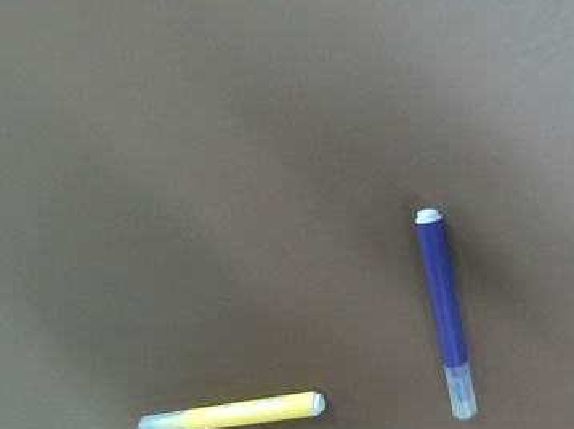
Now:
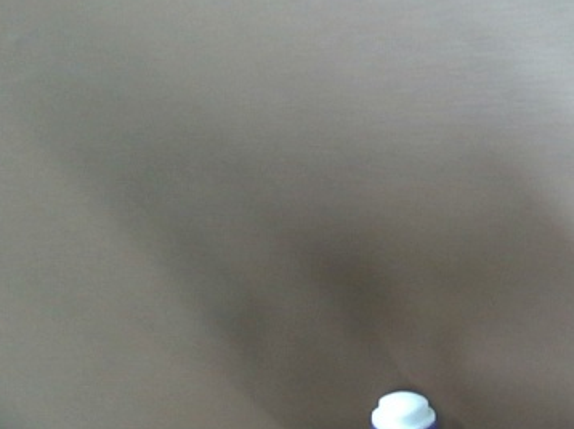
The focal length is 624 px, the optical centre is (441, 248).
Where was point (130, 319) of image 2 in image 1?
[344, 187]
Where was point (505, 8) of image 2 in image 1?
[507, 38]
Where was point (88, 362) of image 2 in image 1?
[324, 209]
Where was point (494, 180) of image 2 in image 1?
[505, 113]
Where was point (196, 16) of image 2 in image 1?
[373, 49]
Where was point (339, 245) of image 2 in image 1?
[438, 146]
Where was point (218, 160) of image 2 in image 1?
[384, 111]
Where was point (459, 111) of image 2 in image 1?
[489, 84]
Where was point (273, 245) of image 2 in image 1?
[409, 148]
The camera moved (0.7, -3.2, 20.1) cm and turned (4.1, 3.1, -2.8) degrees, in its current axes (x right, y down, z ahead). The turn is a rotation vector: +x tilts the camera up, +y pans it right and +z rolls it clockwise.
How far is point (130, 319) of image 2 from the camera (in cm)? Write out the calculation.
Match in image 1: (344, 187)
Lens distortion: small
Corrected for the turn = (344, 187) rotated by (-4.1, -3.1, 2.8) degrees = (312, 226)
Disparity in x = 312 - 130 = 182 px
Pixels from centre = 312 - 441 = -129 px
Depth = (focal length * move right - pixels from centre * move ahead) / disparity = (624 * 0.7 - (-129) * 20.1) / 182 = (436.8 - (-2592.9)) / 182 = 3029.7 / 182 = 16.6 cm
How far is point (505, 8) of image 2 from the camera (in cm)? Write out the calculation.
Match in image 1: (507, 38)
Lens distortion: small
Corrected for the turn = (507, 38) rotated by (-4.1, -3.1, 2.8) degrees = (481, 90)
Disparity in y = 90 - 8 = 82 px
Pixels from centre = 90 - 248 = -158 px
Depth = (focal length * move down - pixels from centre * move ahead) / disparity = (624 * (-3.2) - (-158) * 20.1) / 82 = (-1996.8 - (-3175.8)) / 82 = 1179 / 82 = 14.4 cm
